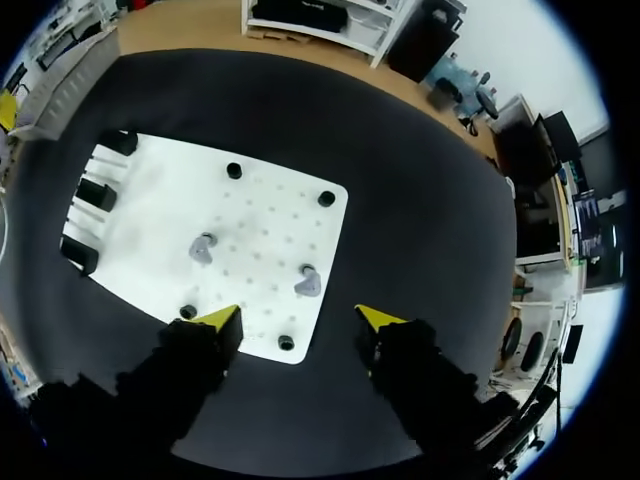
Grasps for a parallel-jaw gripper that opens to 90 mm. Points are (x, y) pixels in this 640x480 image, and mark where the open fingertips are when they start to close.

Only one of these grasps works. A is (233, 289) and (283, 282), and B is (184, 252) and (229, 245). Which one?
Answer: B

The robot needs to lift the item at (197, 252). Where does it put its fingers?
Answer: [[185, 253], [228, 245]]

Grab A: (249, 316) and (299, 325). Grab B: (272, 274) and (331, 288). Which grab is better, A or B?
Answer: B

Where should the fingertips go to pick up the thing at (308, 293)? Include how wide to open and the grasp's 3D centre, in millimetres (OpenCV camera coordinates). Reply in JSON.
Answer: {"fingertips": [[277, 273], [327, 280]], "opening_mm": 38, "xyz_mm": [-3, 33, 157]}

